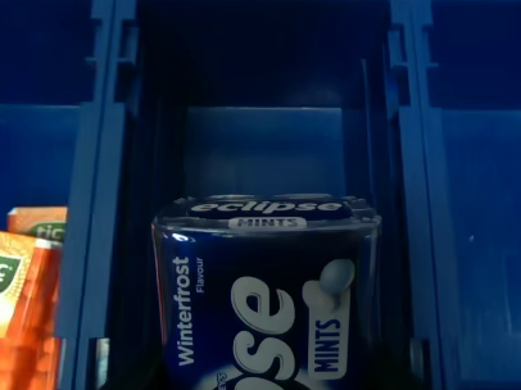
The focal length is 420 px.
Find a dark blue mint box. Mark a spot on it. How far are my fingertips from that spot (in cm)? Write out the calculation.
Where the fingertips would meet: pixel (278, 332), depth ~ 9.9 cm
Dark blue mint box: pixel (268, 308), depth ~ 7.1 cm
Ahead = object depth - fingertip depth = 7.1 - 9.9 = -2.8 cm
Right of the fingertips ~ -0.2 cm
Down from the fingertips ~ -1.3 cm
Total distance = sqrt(ahead**2 + right**2 + down**2) = sqrt((-2.8)**2 + (-0.2)**2 + (-1.3)**2) = 3.1 cm
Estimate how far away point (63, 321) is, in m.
0.12
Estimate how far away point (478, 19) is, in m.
0.15
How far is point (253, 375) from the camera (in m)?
0.07
